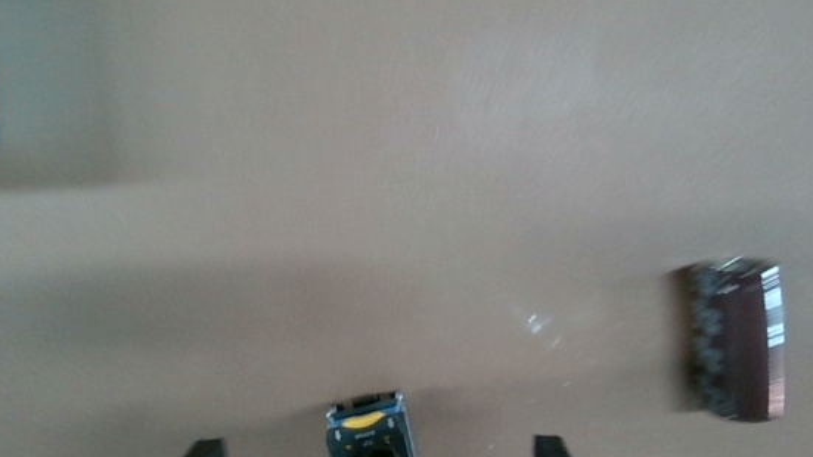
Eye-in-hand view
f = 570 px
(1) Dragging the cylinder seen at <735, 338> to the left in the image: away from the centre or toward the centre?
1. away from the centre
2. toward the centre
Solution: 2.
(2) Would the test x > width / 2 evaluate to true for the cylinder seen at <735, 338>?
1. yes
2. no
Solution: 1.
